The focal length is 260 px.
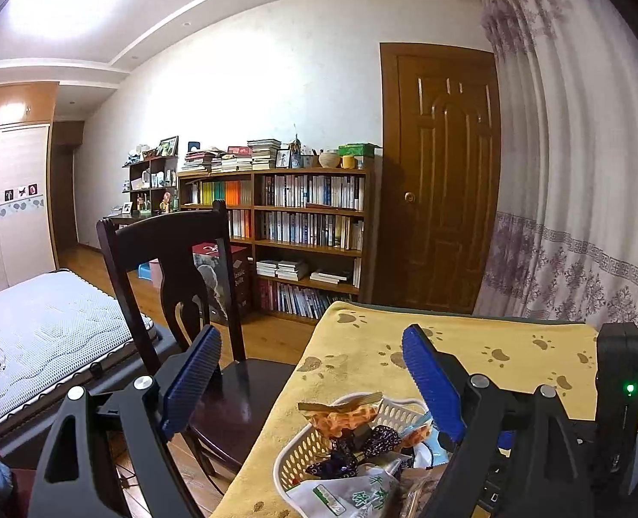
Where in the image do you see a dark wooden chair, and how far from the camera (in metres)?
(175,277), 0.607 metres

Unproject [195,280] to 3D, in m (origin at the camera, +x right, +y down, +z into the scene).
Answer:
(-0.338, 0.058, 0.673)

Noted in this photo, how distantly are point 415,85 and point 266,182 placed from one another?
1.289 metres

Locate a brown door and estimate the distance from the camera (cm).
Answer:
[441, 183], 159.1 cm

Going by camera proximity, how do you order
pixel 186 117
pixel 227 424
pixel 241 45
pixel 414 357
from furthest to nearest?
pixel 186 117 → pixel 241 45 → pixel 227 424 → pixel 414 357

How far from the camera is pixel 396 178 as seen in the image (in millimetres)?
1684

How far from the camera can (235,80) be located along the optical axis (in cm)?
188.1

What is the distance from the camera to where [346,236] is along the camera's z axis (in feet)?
5.609

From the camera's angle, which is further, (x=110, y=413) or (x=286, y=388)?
(x=286, y=388)

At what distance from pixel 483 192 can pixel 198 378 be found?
6.209ft

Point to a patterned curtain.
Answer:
(578, 192)

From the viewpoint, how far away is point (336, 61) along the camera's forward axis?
5.169 ft

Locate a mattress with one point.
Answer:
[50, 320]

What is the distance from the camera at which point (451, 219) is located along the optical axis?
5.337 feet

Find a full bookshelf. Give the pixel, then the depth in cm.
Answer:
(308,234), 182.8 cm

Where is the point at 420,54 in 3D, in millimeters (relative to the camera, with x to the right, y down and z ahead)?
(741, -1446, 1357)

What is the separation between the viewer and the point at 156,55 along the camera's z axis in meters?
2.123

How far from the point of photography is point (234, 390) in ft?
2.311

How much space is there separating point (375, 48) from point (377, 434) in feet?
7.045

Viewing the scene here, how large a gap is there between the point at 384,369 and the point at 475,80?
1.944m

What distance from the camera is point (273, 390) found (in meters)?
0.725

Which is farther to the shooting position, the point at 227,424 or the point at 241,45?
the point at 241,45
